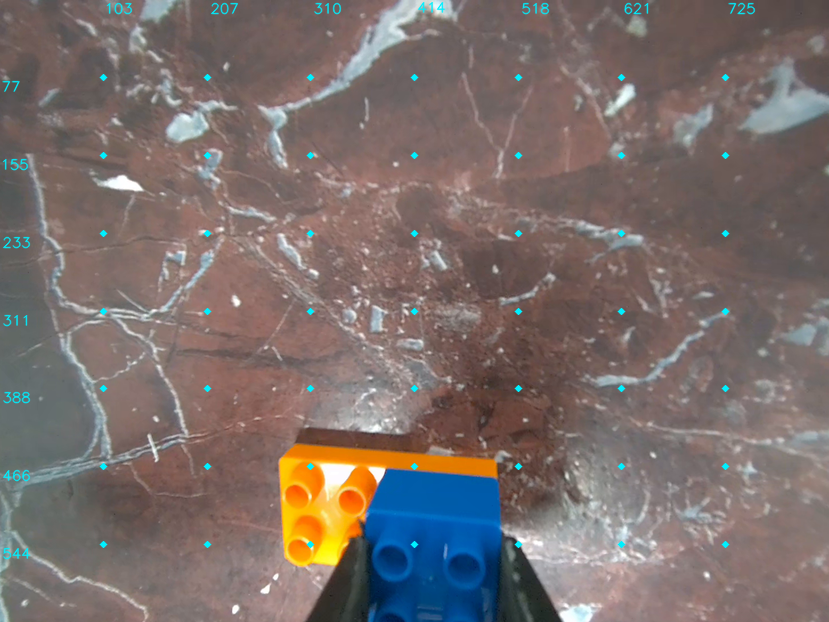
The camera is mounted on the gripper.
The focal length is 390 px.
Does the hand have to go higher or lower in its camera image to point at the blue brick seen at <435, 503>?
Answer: Up.
